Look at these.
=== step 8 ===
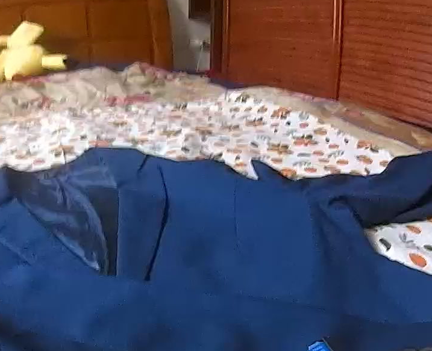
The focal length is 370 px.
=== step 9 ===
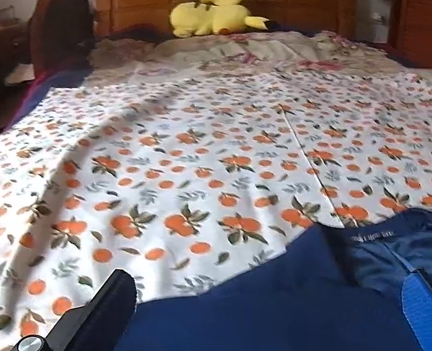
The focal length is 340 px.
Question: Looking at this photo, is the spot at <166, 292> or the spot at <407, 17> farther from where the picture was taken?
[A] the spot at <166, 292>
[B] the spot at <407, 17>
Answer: B

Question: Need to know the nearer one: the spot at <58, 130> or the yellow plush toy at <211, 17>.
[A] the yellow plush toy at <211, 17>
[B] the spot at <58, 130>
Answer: B

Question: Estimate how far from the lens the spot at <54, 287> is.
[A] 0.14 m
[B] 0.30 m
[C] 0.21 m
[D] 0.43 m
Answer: B

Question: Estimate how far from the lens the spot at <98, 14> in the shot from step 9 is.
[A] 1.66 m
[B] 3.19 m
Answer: A

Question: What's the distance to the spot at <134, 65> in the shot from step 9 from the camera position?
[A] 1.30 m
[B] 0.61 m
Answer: A

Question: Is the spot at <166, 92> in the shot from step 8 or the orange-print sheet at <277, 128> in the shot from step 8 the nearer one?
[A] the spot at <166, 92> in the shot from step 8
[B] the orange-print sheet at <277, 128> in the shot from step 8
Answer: B

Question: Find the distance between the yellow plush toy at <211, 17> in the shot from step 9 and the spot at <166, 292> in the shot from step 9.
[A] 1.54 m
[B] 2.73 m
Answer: A

